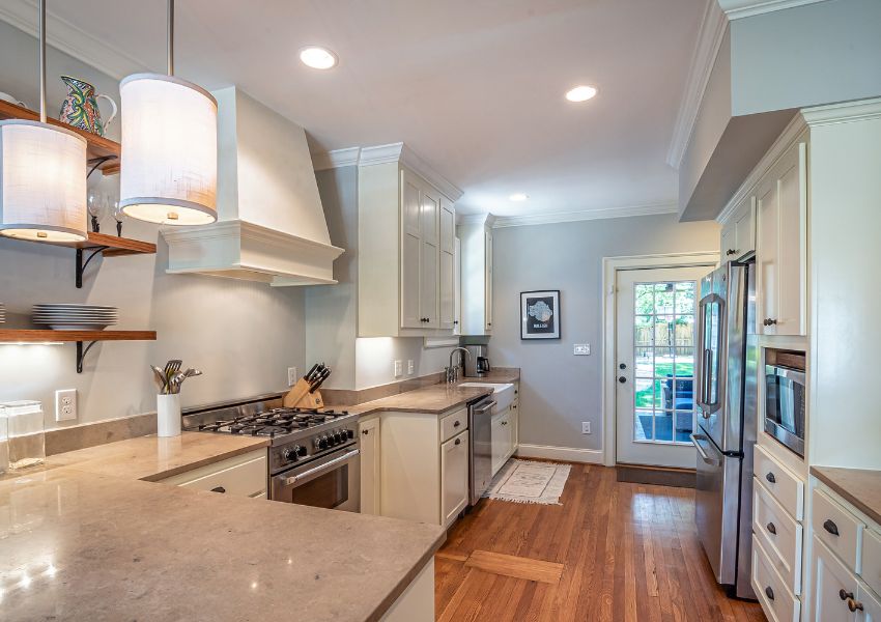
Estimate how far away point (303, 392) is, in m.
3.10
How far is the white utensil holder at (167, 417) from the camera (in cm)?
223.2
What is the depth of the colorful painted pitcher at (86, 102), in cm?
177.9
